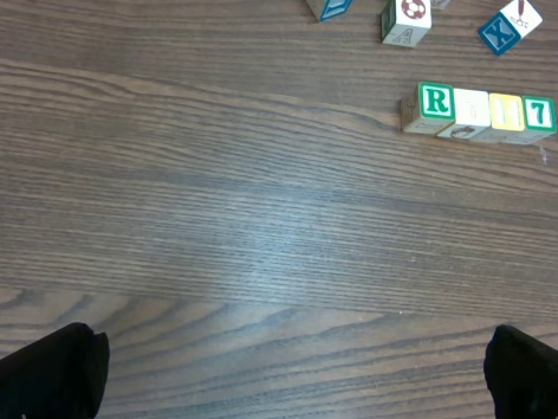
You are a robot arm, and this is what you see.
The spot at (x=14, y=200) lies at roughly 26 cm from the camera.
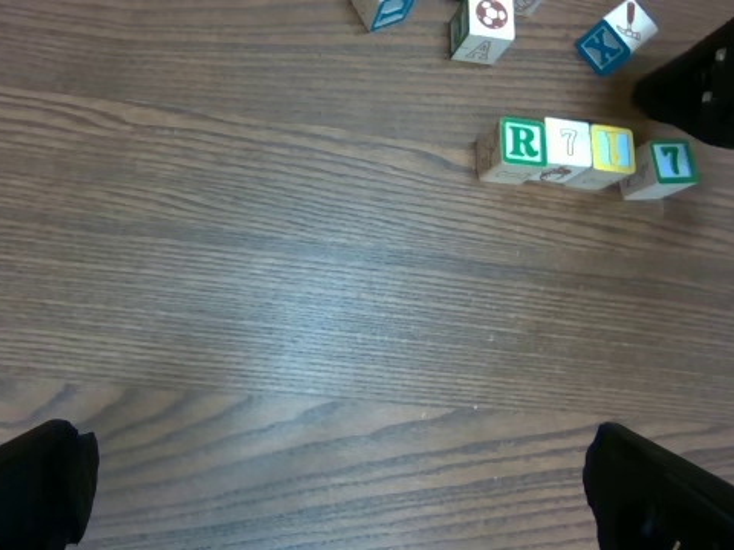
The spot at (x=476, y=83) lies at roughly 34 cm from the camera.
